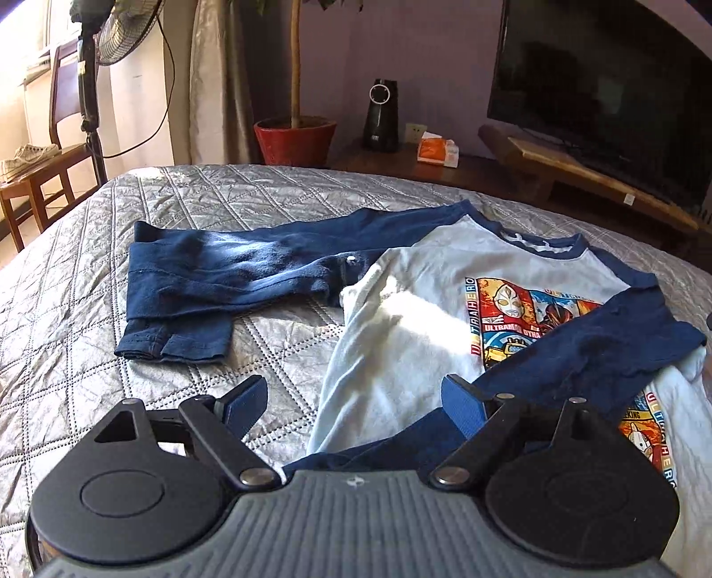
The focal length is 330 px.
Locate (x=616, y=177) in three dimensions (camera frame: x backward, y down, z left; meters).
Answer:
(-0.783, -0.414, -0.870)

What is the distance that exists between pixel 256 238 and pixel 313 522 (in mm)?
295

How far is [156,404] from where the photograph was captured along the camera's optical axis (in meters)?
0.17

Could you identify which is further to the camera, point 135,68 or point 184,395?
point 135,68

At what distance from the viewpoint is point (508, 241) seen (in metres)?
0.34

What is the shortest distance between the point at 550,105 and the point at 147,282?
3.659 feet

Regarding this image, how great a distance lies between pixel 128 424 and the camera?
7.6cm

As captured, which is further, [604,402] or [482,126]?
[482,126]

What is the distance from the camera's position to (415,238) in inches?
12.82

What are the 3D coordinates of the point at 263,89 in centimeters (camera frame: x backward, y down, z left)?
(-108.1, -84.4, 35.9)

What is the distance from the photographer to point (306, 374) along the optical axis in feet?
0.67

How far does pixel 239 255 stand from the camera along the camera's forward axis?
10.72 inches

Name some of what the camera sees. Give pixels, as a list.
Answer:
- quilted bed (66, 288)

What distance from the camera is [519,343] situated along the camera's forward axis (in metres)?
0.22

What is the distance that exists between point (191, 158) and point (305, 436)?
1.13m

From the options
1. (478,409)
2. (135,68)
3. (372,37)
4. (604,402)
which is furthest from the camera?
(372,37)

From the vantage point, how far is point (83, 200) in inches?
36.98

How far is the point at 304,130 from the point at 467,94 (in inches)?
26.98
